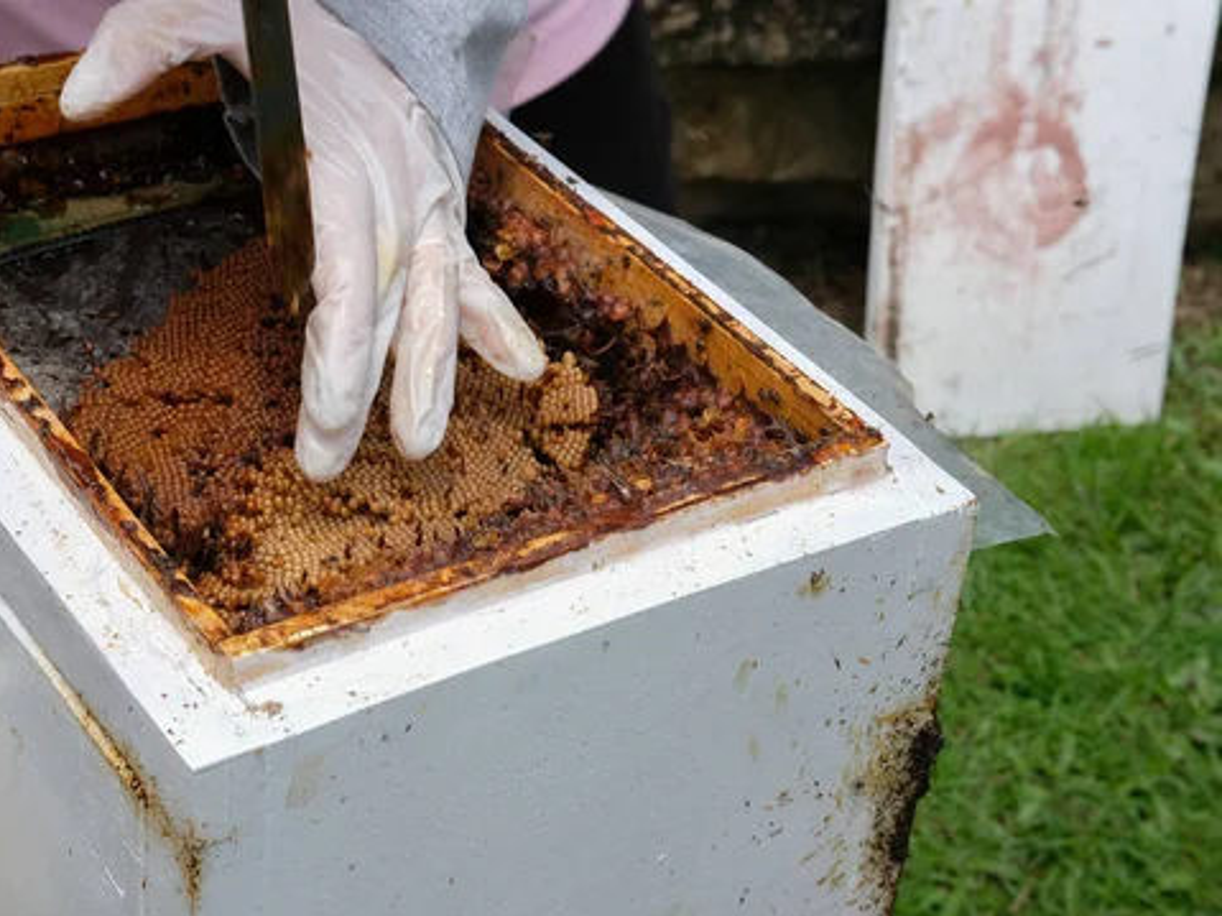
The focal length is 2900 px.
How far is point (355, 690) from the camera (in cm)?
77.7
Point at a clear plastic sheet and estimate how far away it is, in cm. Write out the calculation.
Position in the image: (843, 366)
Edges: (613, 197), (1042, 534)
Apparent size = sqrt((1042 - 613)**2 + (534 - 197)**2) = 546 px
True size ~ 19.0 cm
Depth = focal length * true size / apparent size = 2900 * 19.0 / 546 = 100.9 cm
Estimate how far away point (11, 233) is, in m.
1.022
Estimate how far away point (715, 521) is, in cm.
83.0
